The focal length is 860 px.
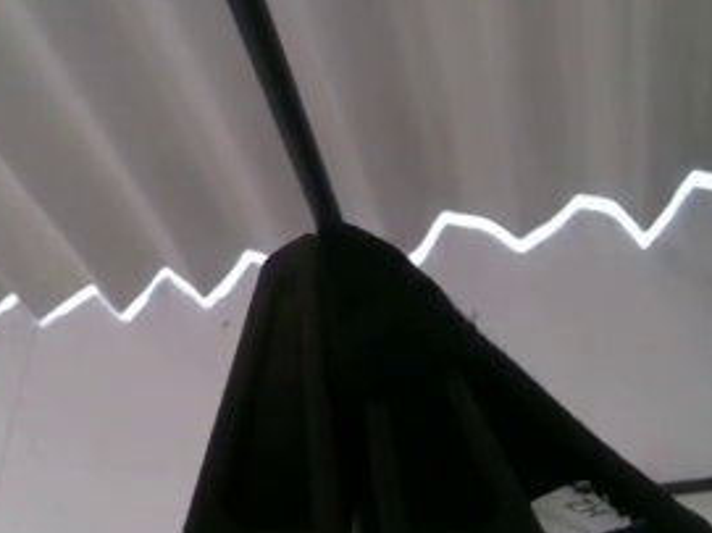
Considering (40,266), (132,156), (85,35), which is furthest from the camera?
(40,266)

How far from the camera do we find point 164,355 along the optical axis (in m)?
1.475

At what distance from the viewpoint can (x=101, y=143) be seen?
1.296 meters

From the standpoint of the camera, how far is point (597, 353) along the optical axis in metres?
1.335

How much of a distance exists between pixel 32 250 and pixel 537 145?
0.882 metres

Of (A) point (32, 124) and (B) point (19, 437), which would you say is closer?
(A) point (32, 124)

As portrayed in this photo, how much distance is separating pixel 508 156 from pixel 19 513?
3.251ft

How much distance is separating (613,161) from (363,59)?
1.472 feet

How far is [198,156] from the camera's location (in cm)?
135.0

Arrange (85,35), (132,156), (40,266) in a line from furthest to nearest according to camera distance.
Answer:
(40,266), (132,156), (85,35)

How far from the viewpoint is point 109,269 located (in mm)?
1504

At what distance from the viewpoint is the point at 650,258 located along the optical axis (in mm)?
1412

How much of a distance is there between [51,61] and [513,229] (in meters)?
0.795

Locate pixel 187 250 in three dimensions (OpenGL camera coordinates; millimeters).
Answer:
(-302, 26, -1497)

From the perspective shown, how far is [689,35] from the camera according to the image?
4.053ft

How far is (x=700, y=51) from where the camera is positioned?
1.262 m

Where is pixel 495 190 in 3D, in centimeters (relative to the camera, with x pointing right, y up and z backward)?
(22.6, 12.4, -145.0)

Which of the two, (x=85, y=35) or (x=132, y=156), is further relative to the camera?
(x=132, y=156)

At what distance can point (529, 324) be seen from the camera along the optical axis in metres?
1.386

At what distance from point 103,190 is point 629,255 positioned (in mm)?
862

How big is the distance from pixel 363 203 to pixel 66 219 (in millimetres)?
507

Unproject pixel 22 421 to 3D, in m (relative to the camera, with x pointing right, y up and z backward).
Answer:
(-0.595, -0.279, -1.447)
